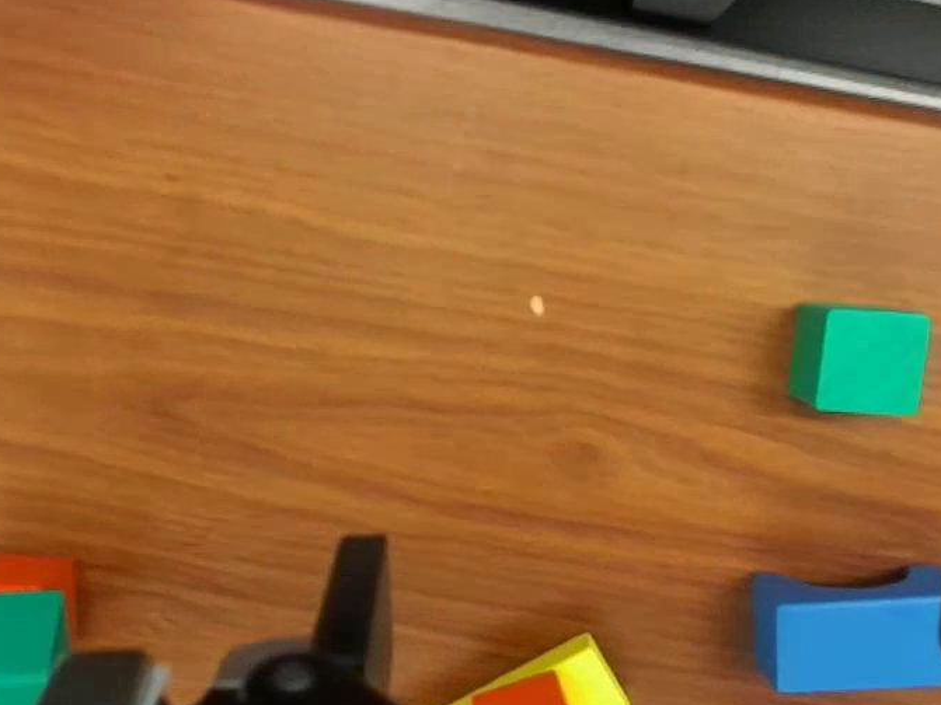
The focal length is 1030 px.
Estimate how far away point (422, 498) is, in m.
0.349
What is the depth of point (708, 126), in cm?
32.3
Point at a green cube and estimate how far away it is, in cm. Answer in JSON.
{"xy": [863, 345], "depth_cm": 30.6}
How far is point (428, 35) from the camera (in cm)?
31.8
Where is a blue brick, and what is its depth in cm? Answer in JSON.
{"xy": [843, 639], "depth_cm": 33.0}
